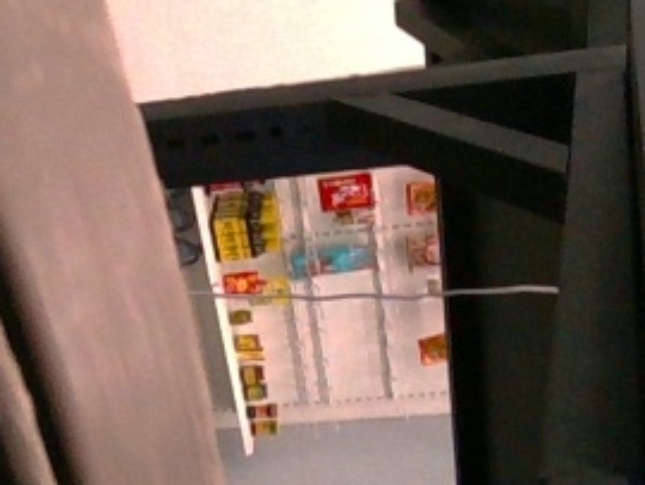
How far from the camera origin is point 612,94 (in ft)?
1.943

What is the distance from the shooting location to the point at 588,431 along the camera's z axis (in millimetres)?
314

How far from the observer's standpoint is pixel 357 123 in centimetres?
65.5

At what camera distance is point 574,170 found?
50.1 cm

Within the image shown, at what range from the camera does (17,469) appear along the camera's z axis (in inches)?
2.66

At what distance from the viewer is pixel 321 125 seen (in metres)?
0.674

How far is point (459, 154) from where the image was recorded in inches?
22.72

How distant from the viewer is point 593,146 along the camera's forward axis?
1.719 ft
